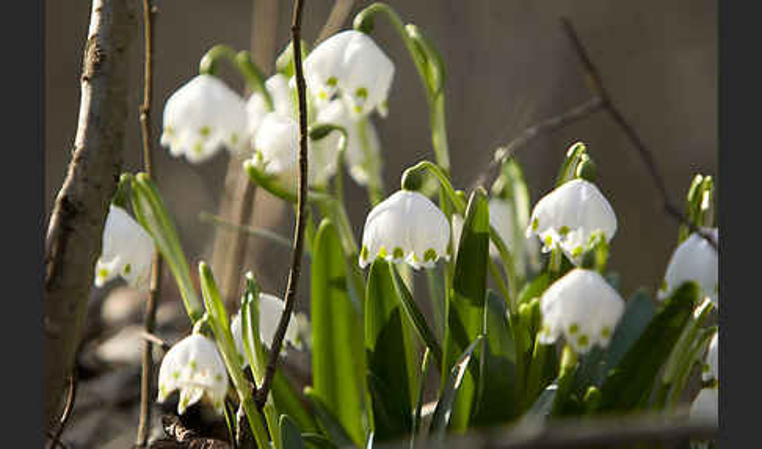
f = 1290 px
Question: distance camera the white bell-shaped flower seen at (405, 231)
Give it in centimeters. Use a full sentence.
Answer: Measured from the camera, the white bell-shaped flower seen at (405, 231) is 31.1 centimeters away.

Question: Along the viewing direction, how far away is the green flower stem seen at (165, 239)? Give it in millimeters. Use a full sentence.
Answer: From the lens, the green flower stem seen at (165, 239) is about 335 millimeters away.

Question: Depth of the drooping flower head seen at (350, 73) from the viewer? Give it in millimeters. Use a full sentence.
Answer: Along the camera's viewing axis, the drooping flower head seen at (350, 73) is 341 millimeters out.

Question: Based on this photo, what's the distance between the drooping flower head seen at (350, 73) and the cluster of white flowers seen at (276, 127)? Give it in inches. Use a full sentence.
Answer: Measured point to point, the drooping flower head seen at (350, 73) and the cluster of white flowers seen at (276, 127) are 1.0 inches apart.

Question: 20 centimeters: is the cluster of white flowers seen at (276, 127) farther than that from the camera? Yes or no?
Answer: Yes

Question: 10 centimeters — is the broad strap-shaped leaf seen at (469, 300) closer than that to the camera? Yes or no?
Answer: No

